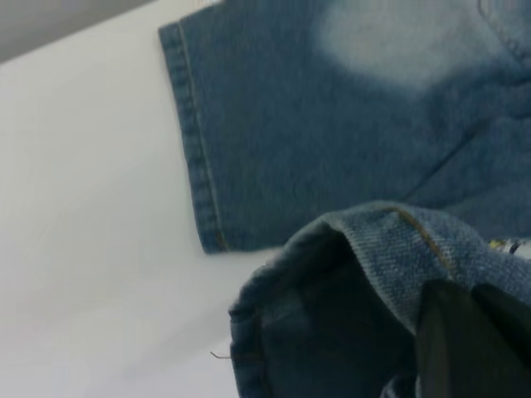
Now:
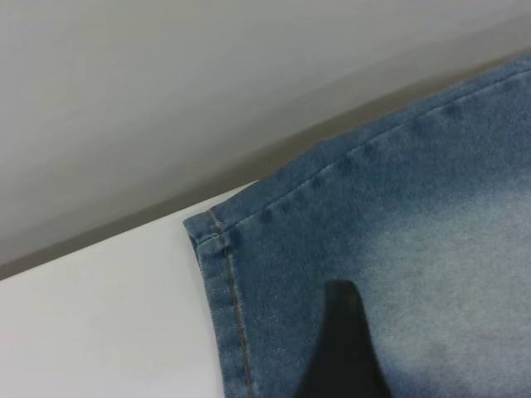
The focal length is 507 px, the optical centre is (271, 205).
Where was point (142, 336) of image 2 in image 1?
[88, 119]
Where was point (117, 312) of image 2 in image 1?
[67, 104]
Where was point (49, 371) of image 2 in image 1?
[19, 146]
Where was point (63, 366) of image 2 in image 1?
[29, 142]
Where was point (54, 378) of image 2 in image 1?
[23, 150]
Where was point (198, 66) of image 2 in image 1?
out of view
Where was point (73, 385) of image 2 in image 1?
[38, 154]
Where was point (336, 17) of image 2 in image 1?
out of view
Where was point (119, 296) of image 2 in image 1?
[68, 94]
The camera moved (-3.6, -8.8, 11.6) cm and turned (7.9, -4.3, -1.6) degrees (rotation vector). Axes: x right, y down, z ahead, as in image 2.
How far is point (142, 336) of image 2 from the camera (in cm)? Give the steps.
In image 1: (88, 119)
Lens distortion: small
Corrected for the turn = (88, 119) rotated by (-7.9, 4.3, 1.6) degrees = (134, 187)
Parallax in y = 187 − 336 = -149 px
Pixels from centre = 187 − 205 = -18 px
Depth = (focal length × move down − pixels from centre × move ahead) ÷ parallax = (507 × (-8.8) − (-18) × 11.6) ÷ (-149) = (-4461.6 − (-208.8)) ÷ (-149) = -4252.8 ÷ (-149) = 28.5 cm
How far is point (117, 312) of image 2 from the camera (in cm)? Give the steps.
In image 1: (67, 104)
Lens distortion: small
Corrected for the turn = (67, 104) rotated by (-7.9, 4.3, 1.6) degrees = (115, 172)
Parallax in y = 172 − 312 = -140 px
Pixels from centre = 172 − 205 = -33 px
Depth = (focal length × move down − pixels from centre × move ahead) ÷ parallax = (507 × (-8.8) − (-33) × 11.6) ÷ (-140) = (-4461.6 − (-382.8)) ÷ (-140) = -4078.8 ÷ (-140) = 29.1 cm
